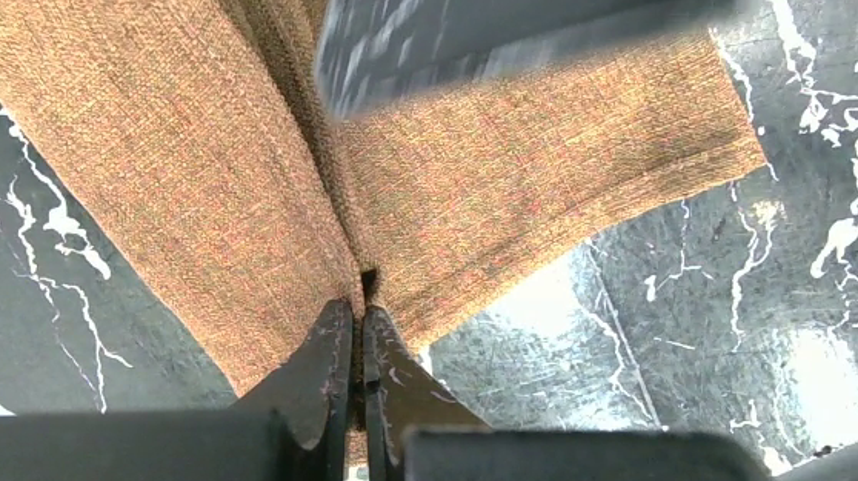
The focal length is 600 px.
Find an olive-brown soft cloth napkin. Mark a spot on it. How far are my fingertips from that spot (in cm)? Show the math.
Where the fingertips would meet: at (363, 320), depth ≈ 14.9 cm
Olive-brown soft cloth napkin: at (139, 6), depth ≈ 15.5 cm
Ahead = object depth − fingertip depth = 15.5 − 14.9 = 0.6 cm
Right of the fingertips ≈ -5.8 cm
Down from the fingertips ≈ -8.1 cm
Distance = √(ahead² + right² + down²) = √(0.6² + (-5.8)² + (-8.1)²) = 10.0 cm
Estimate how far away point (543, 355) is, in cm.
20.0
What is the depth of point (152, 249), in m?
0.176
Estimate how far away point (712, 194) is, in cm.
18.6
